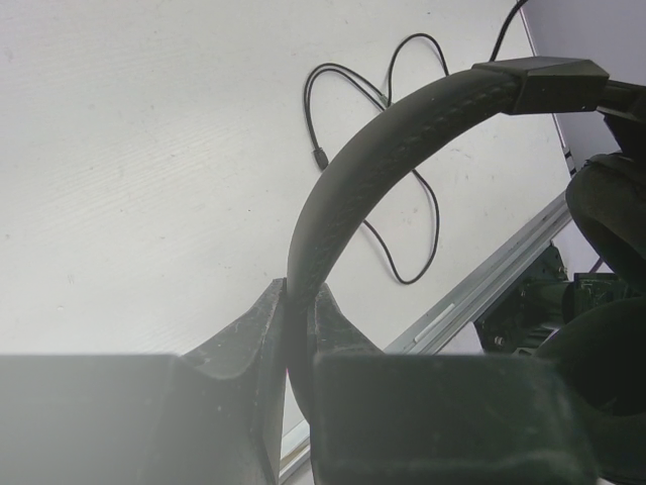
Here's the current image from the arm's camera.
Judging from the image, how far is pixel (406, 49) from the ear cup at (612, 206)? Looks like 38.2 cm.
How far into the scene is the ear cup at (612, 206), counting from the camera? Looks like 11.6 cm.
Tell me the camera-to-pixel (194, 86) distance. Pixel (194, 86) sits about 31.5 cm away.
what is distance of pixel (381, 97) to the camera Roughly 41.3 cm from the viewpoint.
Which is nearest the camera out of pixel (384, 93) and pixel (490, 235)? Pixel (384, 93).
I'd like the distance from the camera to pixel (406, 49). 43.7 cm.
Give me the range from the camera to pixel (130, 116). Roughly 29.0 cm.
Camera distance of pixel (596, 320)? I'd estimate 15.8 cm.
